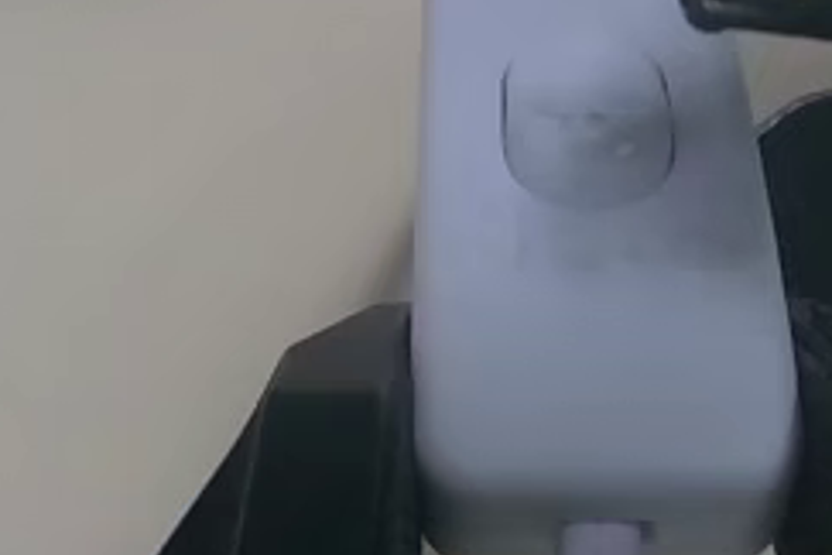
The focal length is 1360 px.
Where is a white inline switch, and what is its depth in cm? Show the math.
Location: (600, 303)
Endpoints: (419, 239), (772, 239)
Size in pixels = 772 − 419 = 353 px
Physical size ≈ 2.3 cm
Distance = focal length × physical size / size in pixels = 1360 × 2.3 / 353 = 8.9 cm
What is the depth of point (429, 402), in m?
0.082
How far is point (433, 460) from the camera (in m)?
0.081
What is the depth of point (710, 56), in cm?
9.6
